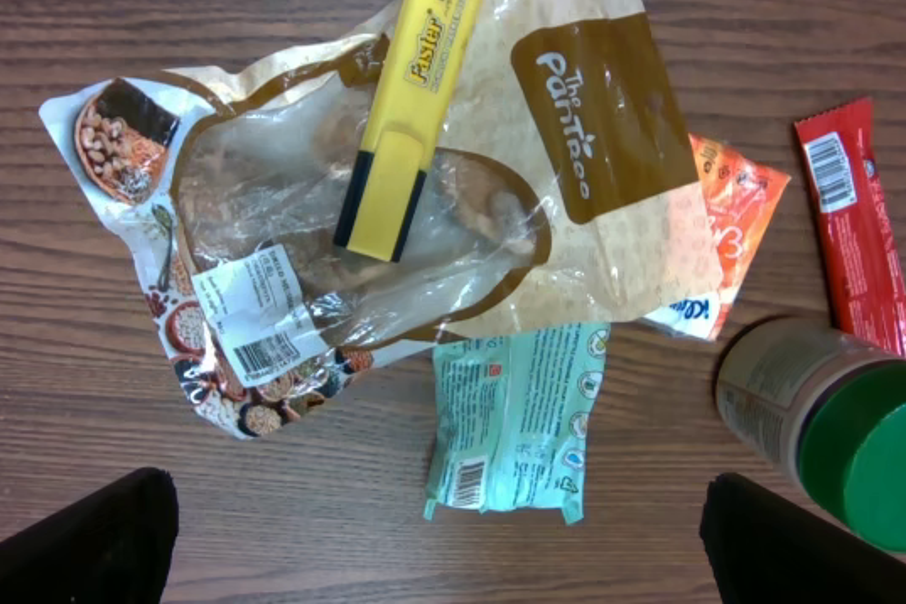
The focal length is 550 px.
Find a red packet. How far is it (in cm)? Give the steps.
Position in the image: (871, 301)
Edge pixels: (823, 241), (889, 228)
Apparent size = sqrt((889 - 823)^2 + (241 - 228)^2) = 67 px
Real size: about 2.8 cm
Depth = focal length * real size / apparent size = 550 * 2.8 / 67 = 23.0 cm
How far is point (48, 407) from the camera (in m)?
0.243
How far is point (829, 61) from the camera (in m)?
0.232
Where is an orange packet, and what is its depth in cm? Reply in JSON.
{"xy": [743, 184], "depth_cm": 21.7}
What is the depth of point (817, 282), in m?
0.259
